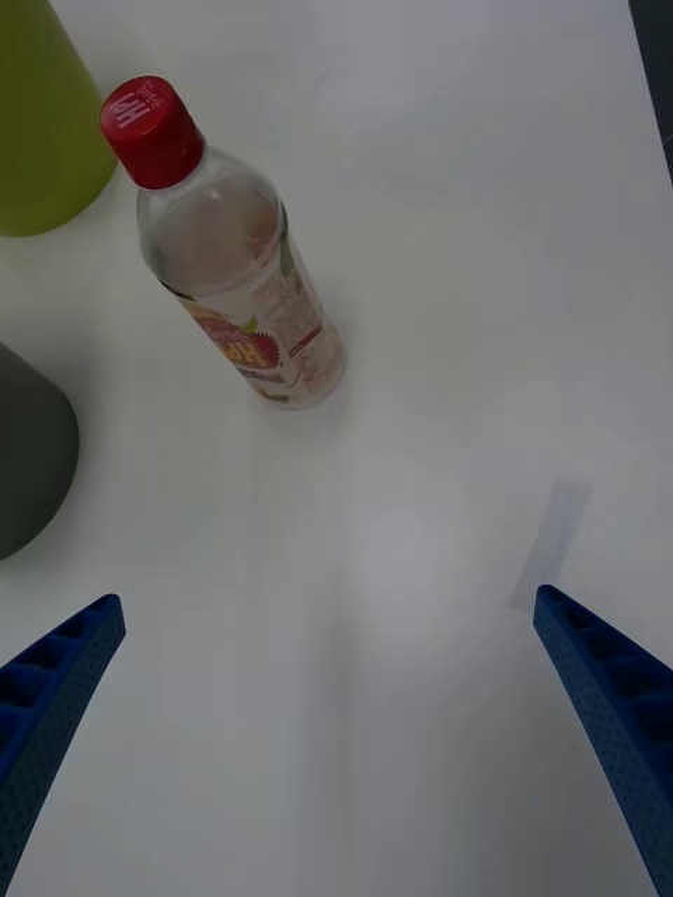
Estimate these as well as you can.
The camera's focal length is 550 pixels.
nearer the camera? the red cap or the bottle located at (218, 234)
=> The red cap.
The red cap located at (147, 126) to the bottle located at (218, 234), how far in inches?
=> Roughly 2 inches.
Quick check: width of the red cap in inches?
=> Roughly 1 inch.
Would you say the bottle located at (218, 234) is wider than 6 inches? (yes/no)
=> No.
